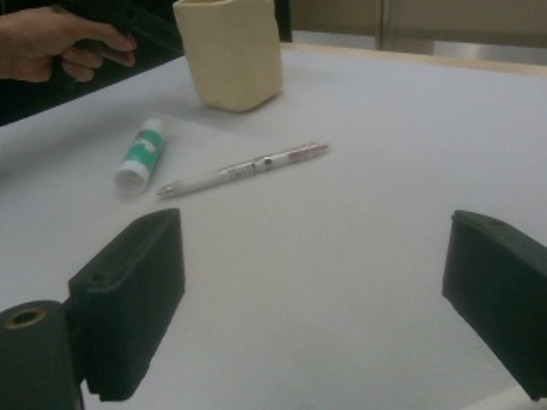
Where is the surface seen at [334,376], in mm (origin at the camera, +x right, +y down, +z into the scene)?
(27, 76, 164)

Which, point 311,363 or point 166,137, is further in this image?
point 166,137

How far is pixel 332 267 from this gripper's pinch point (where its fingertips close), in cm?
11.0

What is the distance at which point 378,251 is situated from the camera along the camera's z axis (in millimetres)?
219

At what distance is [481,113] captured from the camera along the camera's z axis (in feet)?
1.096

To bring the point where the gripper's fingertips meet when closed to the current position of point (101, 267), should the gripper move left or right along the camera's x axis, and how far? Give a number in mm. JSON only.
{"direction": "left", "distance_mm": 44}

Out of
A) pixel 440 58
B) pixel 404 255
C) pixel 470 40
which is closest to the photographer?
pixel 404 255

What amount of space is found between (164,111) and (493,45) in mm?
1560

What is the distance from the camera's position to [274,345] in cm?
18.0

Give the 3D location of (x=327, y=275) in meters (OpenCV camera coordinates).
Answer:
(0.031, 0.040, 0.210)

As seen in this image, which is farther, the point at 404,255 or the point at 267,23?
the point at 267,23

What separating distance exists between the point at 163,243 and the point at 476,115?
0.337m

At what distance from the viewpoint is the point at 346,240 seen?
0.231 meters

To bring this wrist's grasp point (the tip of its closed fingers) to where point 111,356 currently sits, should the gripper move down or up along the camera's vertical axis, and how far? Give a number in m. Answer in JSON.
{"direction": "down", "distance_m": 0.021}

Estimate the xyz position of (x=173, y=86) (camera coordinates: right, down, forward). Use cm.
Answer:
(-13.8, -16.4, 51.4)

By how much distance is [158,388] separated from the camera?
171 mm

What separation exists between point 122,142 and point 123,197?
111 millimetres

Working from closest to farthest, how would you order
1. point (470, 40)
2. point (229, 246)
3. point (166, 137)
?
point (229, 246)
point (166, 137)
point (470, 40)

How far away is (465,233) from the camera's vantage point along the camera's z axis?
0.089m

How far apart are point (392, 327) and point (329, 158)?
16.6 centimetres

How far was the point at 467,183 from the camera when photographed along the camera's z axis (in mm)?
258

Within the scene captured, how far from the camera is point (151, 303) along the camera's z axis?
0.080 m

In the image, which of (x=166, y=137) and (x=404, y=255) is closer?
(x=404, y=255)

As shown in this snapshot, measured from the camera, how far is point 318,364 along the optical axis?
16.9cm

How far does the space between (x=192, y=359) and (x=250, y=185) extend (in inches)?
5.83

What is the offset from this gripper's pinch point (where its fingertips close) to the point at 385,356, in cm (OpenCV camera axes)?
(4.0, 6.2, 5.6)

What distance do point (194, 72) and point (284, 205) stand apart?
227mm
